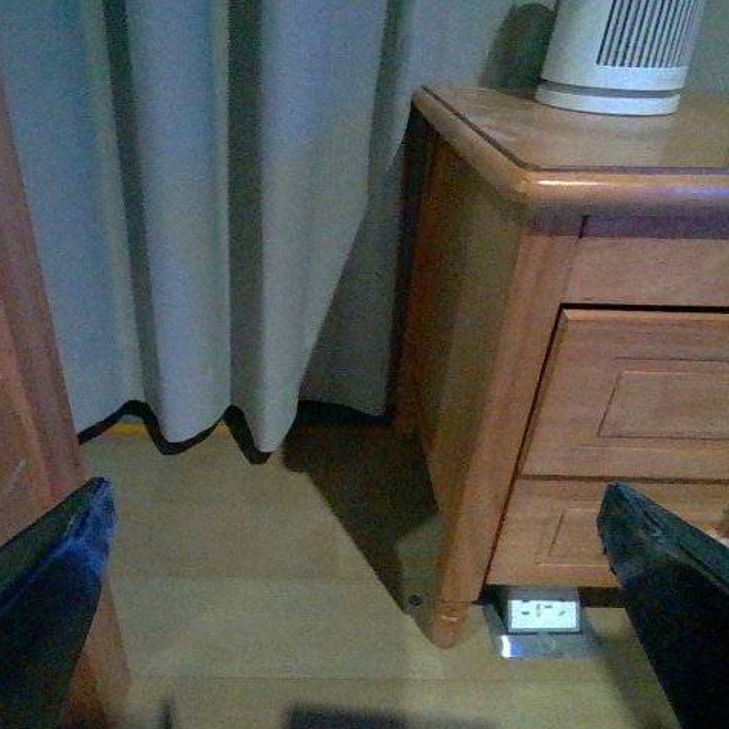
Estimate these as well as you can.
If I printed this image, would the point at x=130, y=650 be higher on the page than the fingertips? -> No.
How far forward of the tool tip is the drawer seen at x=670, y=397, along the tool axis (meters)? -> Something like 0.300 meters.
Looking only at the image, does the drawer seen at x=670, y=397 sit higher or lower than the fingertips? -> The drawer seen at x=670, y=397 is higher in the image.
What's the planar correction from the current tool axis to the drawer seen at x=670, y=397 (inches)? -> Go 10.4 inches to the right and 6.5 inches down.
